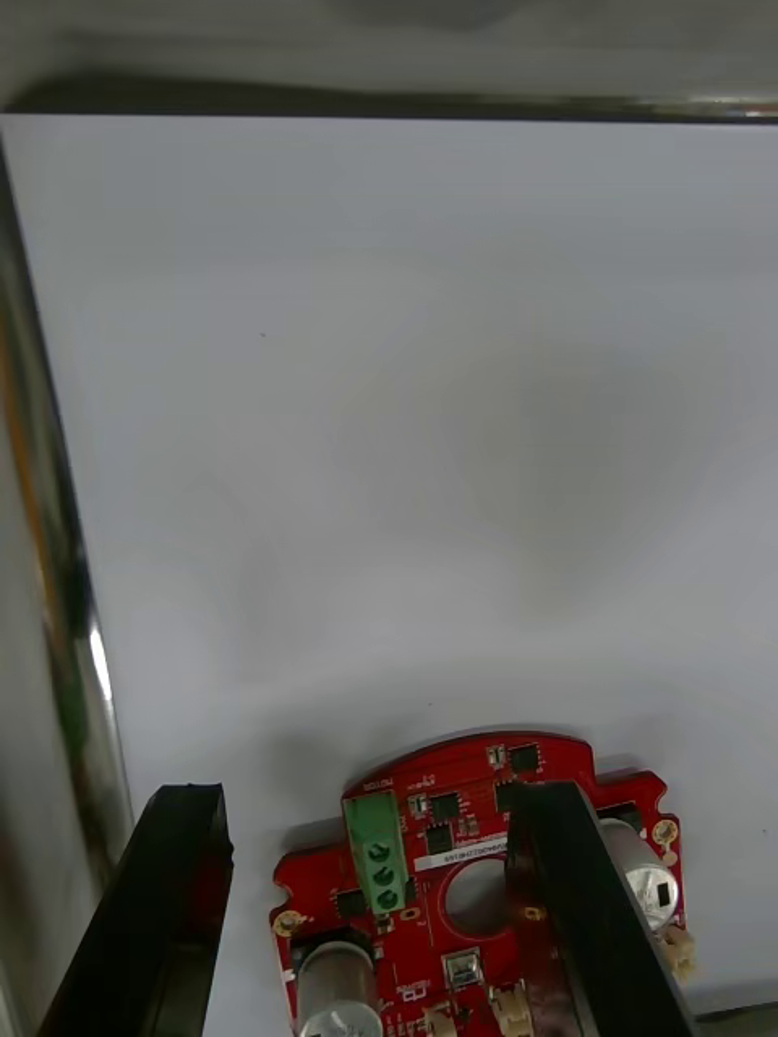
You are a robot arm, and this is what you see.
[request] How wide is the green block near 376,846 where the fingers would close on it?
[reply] 1.0 cm
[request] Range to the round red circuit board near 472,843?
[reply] 13.3 cm
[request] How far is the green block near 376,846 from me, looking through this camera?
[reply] 12.0 cm
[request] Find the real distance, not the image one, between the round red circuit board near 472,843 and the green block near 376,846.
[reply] 2.5 cm
